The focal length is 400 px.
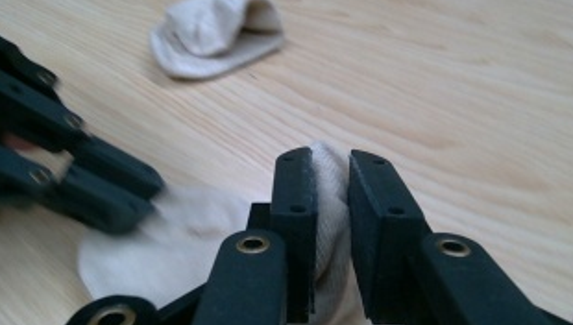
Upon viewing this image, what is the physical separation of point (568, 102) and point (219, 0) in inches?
9.43

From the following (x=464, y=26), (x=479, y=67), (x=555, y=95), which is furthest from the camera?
(x=464, y=26)

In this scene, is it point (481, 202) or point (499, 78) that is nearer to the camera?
point (481, 202)

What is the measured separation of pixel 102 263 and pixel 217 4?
0.189 m

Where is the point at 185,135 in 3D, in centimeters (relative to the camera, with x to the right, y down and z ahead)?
(-5.8, -1.5, 23.3)

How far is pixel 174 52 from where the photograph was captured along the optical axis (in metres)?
0.273

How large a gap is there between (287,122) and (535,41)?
0.696 feet

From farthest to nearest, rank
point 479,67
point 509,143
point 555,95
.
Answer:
point 479,67 → point 555,95 → point 509,143

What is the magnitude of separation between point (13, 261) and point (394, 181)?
17.4 cm

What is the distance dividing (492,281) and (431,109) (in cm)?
20.2

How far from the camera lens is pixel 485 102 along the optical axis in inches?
9.88

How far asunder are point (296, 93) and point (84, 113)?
13.2 centimetres

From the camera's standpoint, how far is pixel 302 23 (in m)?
0.325

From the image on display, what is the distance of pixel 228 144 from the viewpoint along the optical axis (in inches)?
8.94

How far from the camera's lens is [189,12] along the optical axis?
0.920ft

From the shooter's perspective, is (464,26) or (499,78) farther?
(464,26)

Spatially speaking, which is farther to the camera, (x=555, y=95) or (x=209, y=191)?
(x=555, y=95)

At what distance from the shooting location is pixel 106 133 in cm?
23.5

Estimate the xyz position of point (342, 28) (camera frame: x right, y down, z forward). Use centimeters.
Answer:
(4.5, -10.6, 31.8)

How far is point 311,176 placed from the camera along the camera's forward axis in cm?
9.3

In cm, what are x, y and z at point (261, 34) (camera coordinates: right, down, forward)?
(-1.8, -9.4, 29.6)

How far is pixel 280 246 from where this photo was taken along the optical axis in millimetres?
71

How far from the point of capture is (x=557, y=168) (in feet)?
0.692
